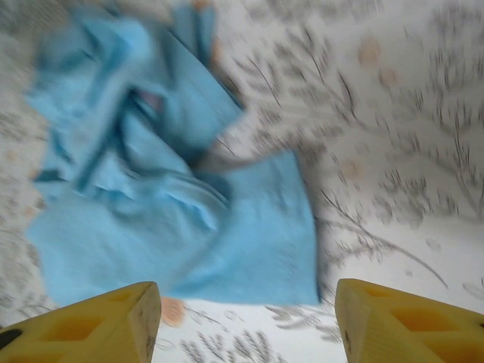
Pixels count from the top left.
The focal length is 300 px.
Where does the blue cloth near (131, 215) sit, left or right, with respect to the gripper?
Left.
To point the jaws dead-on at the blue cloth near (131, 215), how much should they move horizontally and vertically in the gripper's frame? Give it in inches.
2.9 inches left, then 1.1 inches down.
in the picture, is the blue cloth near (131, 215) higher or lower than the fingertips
Higher.
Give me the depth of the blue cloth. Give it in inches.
About 7.5 inches.
